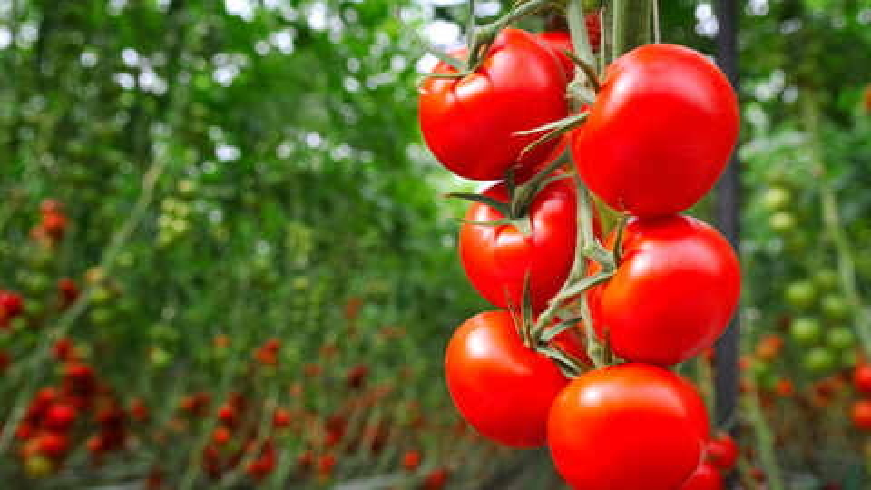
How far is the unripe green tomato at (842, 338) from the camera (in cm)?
99.4
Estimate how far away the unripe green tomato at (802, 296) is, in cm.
97.2
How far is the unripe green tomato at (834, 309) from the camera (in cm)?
94.6
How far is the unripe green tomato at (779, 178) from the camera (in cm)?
105.5
